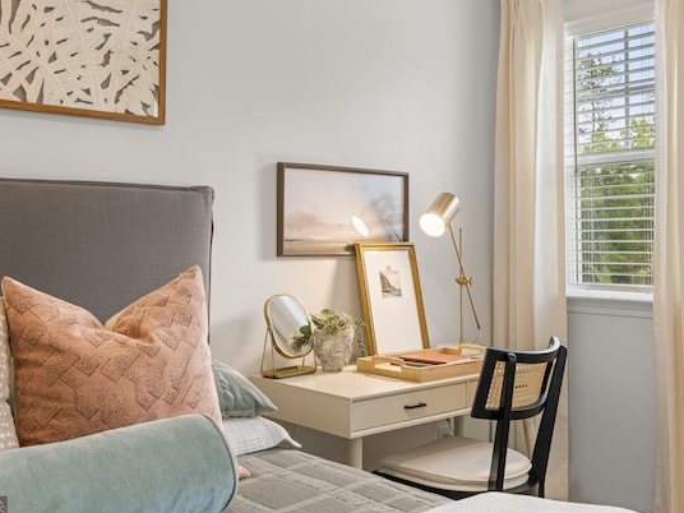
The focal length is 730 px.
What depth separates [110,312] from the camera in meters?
2.15

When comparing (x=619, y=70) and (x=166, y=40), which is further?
(x=619, y=70)

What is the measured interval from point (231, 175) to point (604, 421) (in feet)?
6.41

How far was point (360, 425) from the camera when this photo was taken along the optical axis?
7.87 ft

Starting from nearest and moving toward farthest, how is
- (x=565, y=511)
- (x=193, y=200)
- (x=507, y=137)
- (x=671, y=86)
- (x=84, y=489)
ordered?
(x=84, y=489), (x=565, y=511), (x=193, y=200), (x=671, y=86), (x=507, y=137)

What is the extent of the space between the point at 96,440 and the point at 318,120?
1.86 meters

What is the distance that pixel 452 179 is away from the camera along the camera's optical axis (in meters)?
3.44

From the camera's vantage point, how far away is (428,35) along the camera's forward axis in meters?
3.32

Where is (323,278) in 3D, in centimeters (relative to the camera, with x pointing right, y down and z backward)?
(-7, 9, -293)

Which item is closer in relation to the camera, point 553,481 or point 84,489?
point 84,489

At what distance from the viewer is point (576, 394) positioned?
3.33m

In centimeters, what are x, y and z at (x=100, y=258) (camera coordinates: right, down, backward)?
(-71, 1, -214)

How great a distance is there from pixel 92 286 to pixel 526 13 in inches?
93.8

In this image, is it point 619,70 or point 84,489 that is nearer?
point 84,489

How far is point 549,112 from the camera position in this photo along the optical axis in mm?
3329

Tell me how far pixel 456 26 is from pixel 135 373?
99.2 inches

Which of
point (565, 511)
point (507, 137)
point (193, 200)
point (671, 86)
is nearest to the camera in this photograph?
point (565, 511)

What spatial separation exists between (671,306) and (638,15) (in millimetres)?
1270

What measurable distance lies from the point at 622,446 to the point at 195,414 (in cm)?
229

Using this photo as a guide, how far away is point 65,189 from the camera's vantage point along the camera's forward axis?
2111mm

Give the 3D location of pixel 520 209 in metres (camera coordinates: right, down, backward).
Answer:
(0.82, -0.21, -3.36)

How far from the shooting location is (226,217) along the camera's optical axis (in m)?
2.63

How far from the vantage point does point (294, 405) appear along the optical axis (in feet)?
8.31
